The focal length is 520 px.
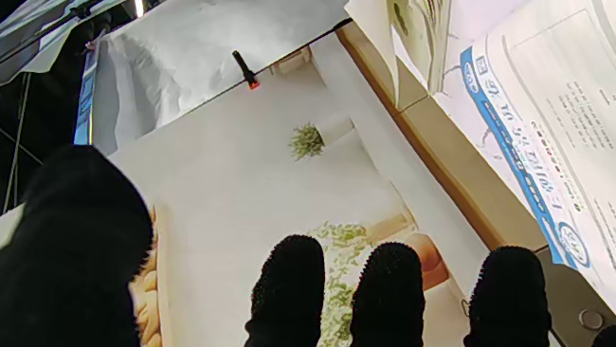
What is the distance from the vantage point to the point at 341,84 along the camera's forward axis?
1.095 m

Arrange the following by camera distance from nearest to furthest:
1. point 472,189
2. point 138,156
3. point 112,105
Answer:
1. point 472,189
2. point 138,156
3. point 112,105

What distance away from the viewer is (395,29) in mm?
616

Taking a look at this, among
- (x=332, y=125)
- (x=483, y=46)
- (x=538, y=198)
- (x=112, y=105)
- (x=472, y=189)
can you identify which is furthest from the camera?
(x=112, y=105)

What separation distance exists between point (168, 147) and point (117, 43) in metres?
2.236

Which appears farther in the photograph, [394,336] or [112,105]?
[112,105]

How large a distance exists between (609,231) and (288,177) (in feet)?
2.318

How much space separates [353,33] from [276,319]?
113.4cm

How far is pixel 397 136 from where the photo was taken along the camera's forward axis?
0.921 meters

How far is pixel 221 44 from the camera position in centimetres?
252.8

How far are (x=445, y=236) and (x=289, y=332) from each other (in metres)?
0.643

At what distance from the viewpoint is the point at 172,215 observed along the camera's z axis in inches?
41.81

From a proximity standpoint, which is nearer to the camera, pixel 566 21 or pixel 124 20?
pixel 566 21

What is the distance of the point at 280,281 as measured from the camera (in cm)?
11.9

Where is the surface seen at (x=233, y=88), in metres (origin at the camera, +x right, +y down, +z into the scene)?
(-0.165, -0.189, 1.262)

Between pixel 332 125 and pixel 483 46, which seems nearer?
pixel 483 46

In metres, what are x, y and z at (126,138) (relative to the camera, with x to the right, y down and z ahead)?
(-0.793, -0.140, 2.453)

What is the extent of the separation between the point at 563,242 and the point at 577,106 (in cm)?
16.9

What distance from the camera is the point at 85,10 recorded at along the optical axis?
162.8 cm

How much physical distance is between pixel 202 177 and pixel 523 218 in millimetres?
664

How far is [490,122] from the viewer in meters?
0.430

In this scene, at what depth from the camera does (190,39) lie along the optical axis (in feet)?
8.995

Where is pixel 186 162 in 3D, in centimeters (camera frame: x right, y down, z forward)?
(-25.7, -1.8, 116.8)
